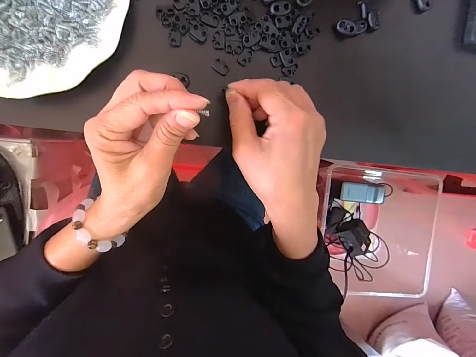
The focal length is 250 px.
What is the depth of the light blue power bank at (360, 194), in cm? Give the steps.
Endpoints: (340, 190), (385, 195)
True span ≈ 12.4 cm
Apparent span = √((385 - 340)² + (195 - 190)²) = 45 px
Depth = focal length · true span / apparent span = 250 · 12.4 / 45 = 68.9 cm
